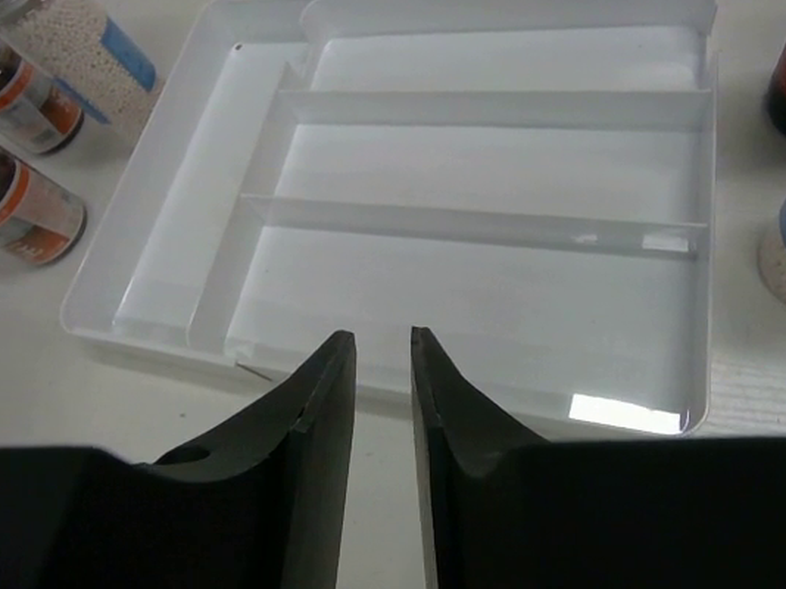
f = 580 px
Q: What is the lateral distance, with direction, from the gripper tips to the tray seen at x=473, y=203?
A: Right: 4.9cm
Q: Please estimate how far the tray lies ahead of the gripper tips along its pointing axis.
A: 17.2cm
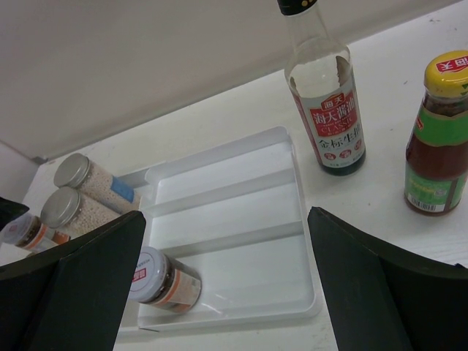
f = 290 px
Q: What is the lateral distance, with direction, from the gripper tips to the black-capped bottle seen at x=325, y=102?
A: Right: 9.5cm
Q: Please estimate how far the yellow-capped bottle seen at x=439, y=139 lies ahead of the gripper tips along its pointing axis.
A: 8.3cm
